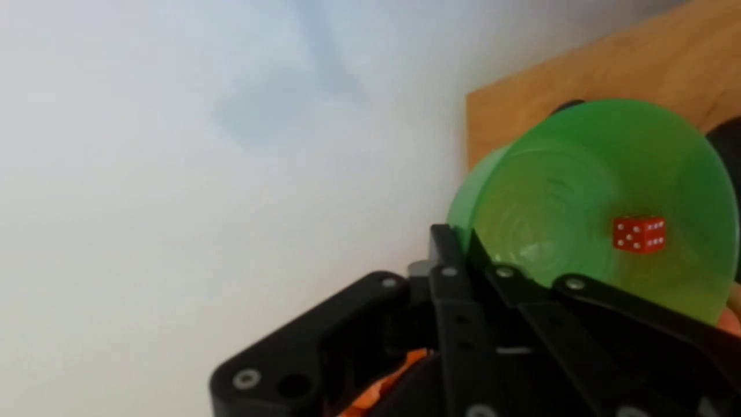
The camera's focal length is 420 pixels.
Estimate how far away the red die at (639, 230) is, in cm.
19.2
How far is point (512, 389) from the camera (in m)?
0.084
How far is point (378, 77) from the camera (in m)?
0.617
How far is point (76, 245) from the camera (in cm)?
53.3
